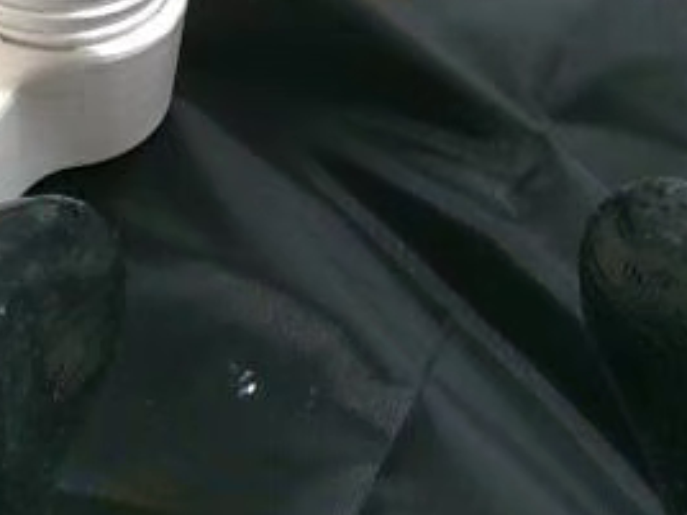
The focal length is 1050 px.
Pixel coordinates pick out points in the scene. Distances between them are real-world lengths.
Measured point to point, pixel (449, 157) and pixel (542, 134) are 0.027m apart.
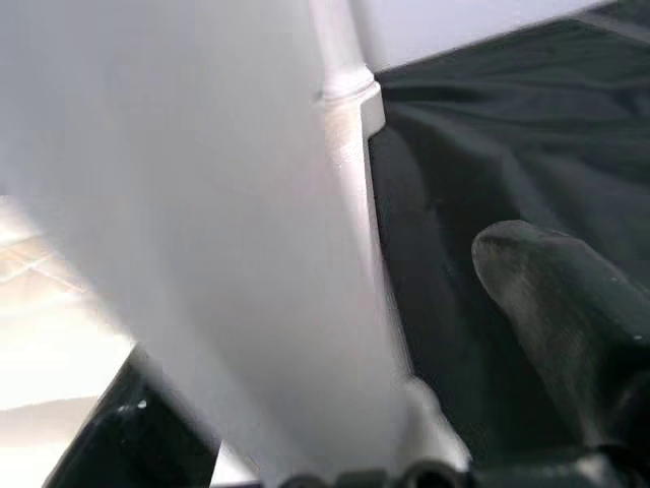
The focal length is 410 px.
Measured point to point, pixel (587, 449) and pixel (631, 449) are 0.008m apart.
